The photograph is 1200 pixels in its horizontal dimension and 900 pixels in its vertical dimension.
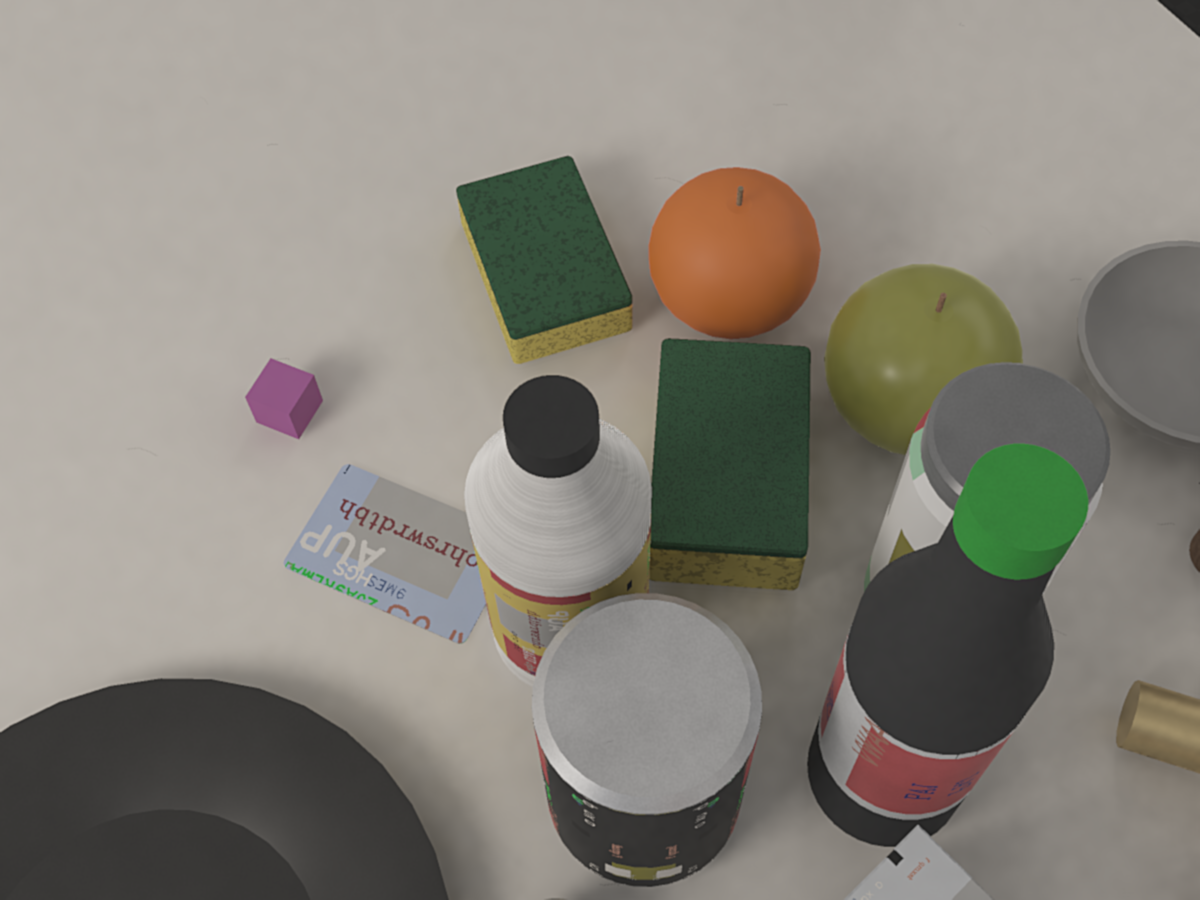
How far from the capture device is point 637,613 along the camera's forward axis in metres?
0.479

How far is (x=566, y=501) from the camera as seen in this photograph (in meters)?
0.465

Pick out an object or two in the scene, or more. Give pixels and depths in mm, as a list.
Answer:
- sponge (544, 259): 652 mm
- cube (284, 398): 625 mm

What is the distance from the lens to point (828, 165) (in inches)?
27.94

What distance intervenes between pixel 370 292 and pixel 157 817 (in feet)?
0.830

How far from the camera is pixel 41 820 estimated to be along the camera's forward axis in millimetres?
553

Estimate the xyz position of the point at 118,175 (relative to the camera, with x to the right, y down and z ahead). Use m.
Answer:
(-0.236, -0.134, 0.715)

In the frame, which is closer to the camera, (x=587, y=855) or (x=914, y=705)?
(x=914, y=705)

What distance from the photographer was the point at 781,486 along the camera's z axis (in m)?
0.582

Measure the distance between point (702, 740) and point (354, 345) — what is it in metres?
0.287

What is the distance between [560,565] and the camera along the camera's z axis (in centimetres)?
47.8

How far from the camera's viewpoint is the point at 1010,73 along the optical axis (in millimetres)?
736

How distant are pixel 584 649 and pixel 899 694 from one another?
0.103 m

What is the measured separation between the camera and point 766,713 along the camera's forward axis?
0.576 meters

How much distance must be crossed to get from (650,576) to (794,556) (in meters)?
0.063

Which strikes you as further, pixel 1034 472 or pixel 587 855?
pixel 587 855

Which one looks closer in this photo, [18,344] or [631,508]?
[631,508]

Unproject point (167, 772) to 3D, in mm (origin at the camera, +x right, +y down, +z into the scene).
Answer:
(-166, 124, 560)
